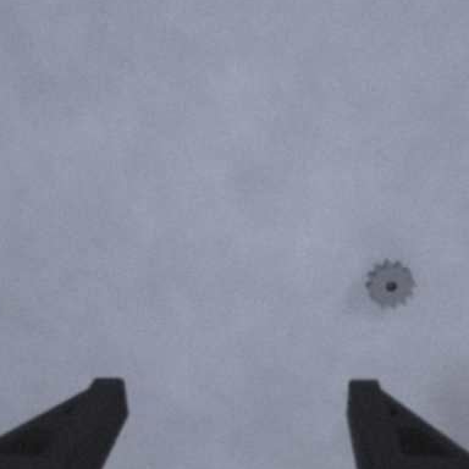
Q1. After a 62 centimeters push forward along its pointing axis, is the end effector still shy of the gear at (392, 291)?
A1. No

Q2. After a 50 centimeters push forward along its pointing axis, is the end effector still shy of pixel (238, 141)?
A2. No

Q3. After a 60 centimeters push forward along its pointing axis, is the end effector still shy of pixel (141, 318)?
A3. No

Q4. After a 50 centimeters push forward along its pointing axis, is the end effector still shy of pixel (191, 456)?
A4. No

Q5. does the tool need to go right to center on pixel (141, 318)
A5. No

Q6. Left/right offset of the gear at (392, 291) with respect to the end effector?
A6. It comes to 10.1 centimeters right.

